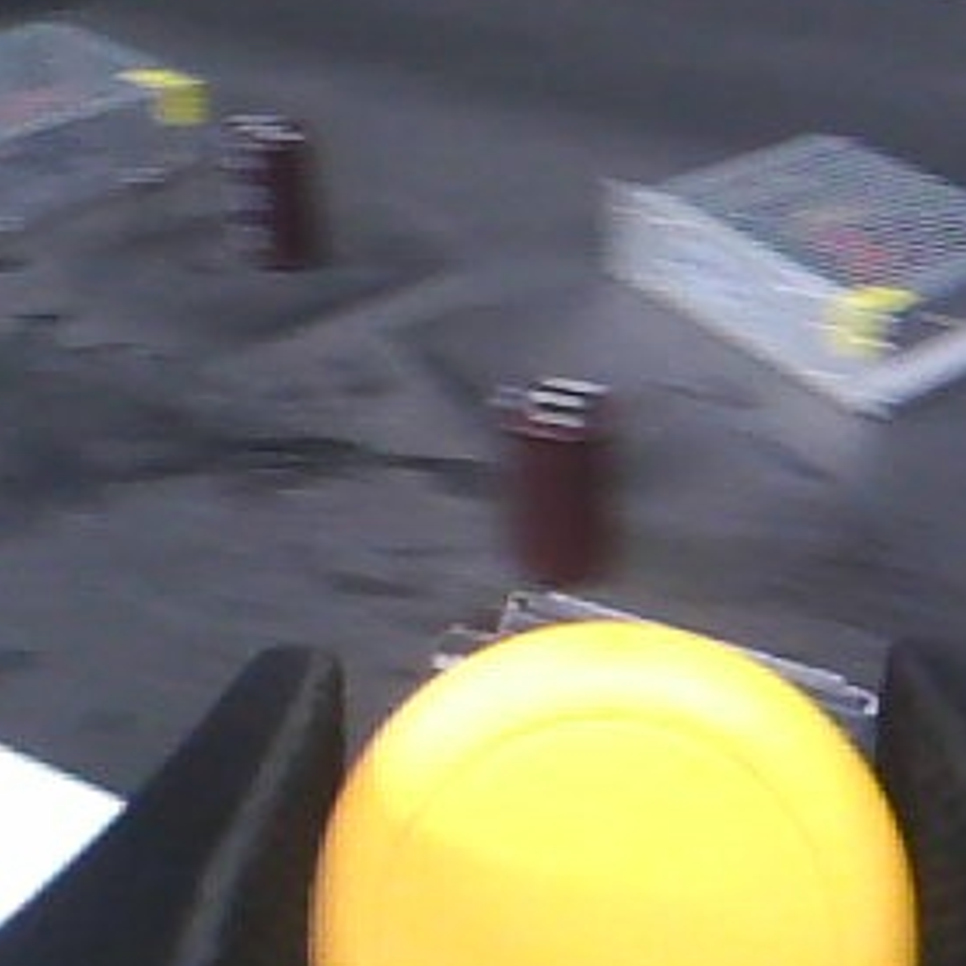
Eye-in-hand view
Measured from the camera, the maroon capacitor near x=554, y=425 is 0.463 m away.
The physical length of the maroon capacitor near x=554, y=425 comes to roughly 0.057 m.
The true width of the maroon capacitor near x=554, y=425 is 0.028 m.
